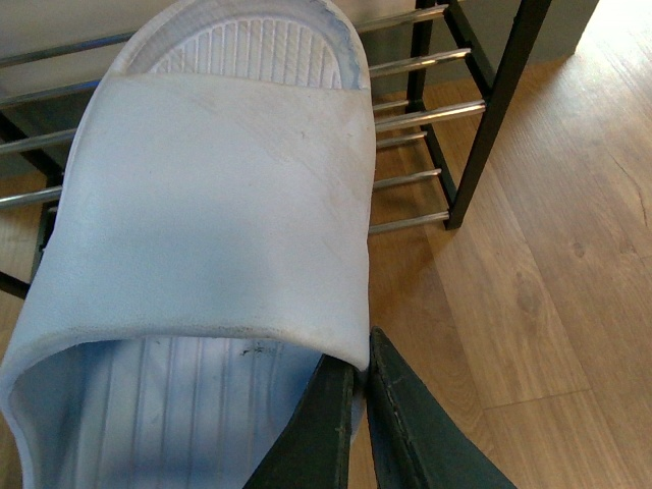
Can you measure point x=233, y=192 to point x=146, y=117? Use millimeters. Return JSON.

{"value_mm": 34}

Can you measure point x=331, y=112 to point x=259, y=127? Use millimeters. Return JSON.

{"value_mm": 24}

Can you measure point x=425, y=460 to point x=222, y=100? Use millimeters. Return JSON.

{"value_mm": 89}

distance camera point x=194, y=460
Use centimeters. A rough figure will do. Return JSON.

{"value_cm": 11}

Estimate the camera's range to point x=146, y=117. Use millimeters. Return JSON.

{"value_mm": 98}

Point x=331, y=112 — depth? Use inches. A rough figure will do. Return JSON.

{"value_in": 4}

